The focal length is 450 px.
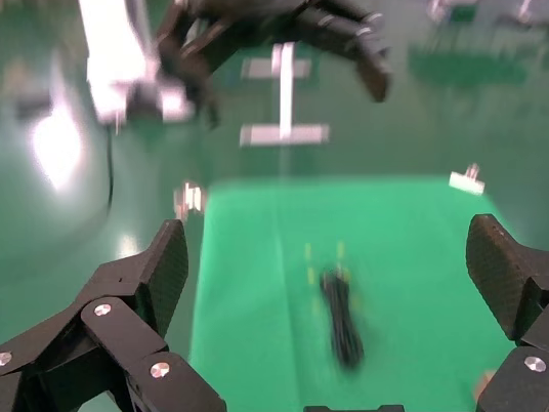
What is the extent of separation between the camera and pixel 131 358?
0.086 meters

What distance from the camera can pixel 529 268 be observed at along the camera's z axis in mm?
111

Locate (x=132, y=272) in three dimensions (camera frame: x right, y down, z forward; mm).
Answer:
(-36, 17, 117)

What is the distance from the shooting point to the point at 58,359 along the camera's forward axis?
0.309 ft

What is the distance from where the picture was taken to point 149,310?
0.376 ft

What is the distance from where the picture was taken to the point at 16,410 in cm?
7.9

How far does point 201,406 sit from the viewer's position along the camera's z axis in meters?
0.074

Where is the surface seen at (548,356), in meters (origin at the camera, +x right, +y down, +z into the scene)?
(0.051, 0.028, 0.079)

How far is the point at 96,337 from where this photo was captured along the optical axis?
0.309 ft

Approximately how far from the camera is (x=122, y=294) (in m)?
0.108

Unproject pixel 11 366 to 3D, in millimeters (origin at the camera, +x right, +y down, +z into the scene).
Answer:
(-50, 30, 87)

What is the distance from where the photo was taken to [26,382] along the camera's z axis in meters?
0.086
